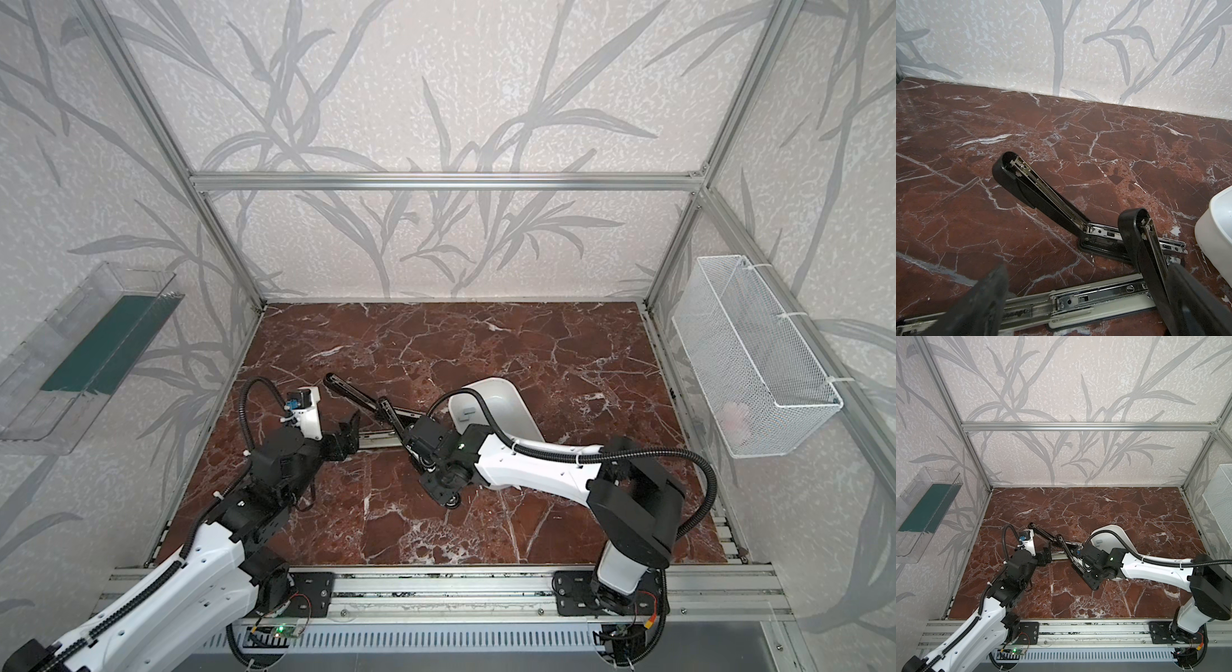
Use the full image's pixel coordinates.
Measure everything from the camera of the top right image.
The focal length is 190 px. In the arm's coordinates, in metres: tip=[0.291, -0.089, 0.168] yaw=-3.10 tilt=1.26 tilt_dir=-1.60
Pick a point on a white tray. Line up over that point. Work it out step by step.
White tray: at (1226, 256)
Where the gripper would land: (1055, 325)
Error right in the image ≈ 0.224 m
Error up in the image ≈ 0.071 m
Image right, in the arm's axes = (cos(yaw), sin(yaw)) = (cos(-3.10), sin(-3.10)) = (-0.999, -0.042)
Image up, in the arm's axes = (-sin(yaw), cos(yaw)) = (0.042, -0.999)
Move = error right * image right + error up * image up = 0.224 * (-0.999, -0.042) + 0.071 * (0.042, -0.999) = (-0.221, -0.080) m
Target = tip + move = (0.291, -0.089) + (-0.221, -0.080) = (0.070, -0.169) m
Distance to move = sqrt((-0.221)^2 + (-0.080)^2) = 0.235 m
Lined up to begin with (within 0.02 m)? 0.235 >= 0.02, so no
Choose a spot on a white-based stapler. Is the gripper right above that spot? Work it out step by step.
White-based stapler: at (1110, 295)
Where the gripper would land: (1055, 325)
Error right in the image ≈ 0.058 m
Error up in the image ≈ 0.025 m
Image right, in the arm's axes = (cos(yaw), sin(yaw)) = (cos(-3.10), sin(-3.10)) = (-0.999, -0.042)
Image up, in the arm's axes = (-sin(yaw), cos(yaw)) = (0.042, -0.999)
Move = error right * image right + error up * image up = 0.058 * (-0.999, -0.042) + 0.025 * (0.042, -0.999) = (-0.057, -0.027) m
Target = tip + move = (0.291, -0.089) + (-0.057, -0.027) = (0.234, -0.116) m
Distance to move = sqrt((-0.057)^2 + (-0.027)^2) = 0.063 m
Lined up (within 0.02 m)? 0.063 >= 0.02, so no
